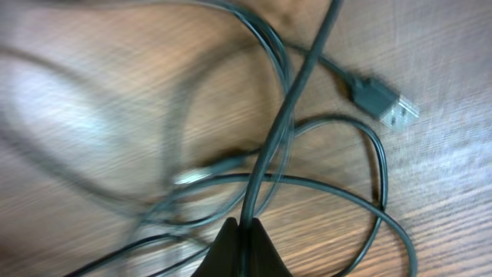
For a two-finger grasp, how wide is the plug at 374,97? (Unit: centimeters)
1.4 centimeters
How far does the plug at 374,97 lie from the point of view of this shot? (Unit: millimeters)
113 millimeters
